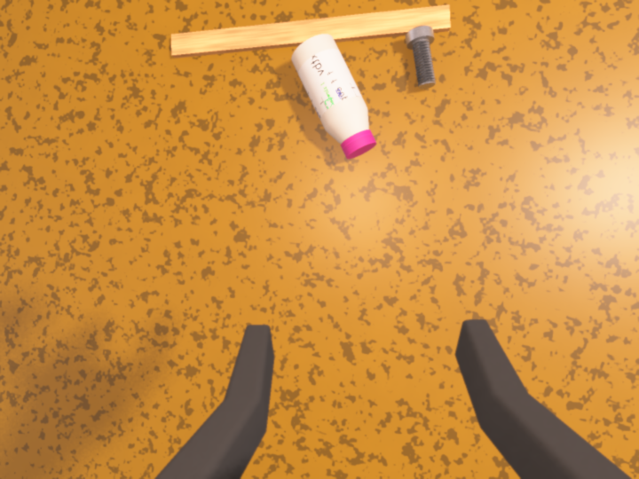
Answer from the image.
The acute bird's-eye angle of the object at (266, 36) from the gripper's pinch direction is 1°.
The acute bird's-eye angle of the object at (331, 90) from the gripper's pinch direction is 66°.
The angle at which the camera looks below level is 83°.
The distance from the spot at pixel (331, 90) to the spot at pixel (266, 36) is 10.1 cm.
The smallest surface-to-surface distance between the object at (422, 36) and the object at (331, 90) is 5.1 cm.
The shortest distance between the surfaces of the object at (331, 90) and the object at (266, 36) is 0.9 cm.
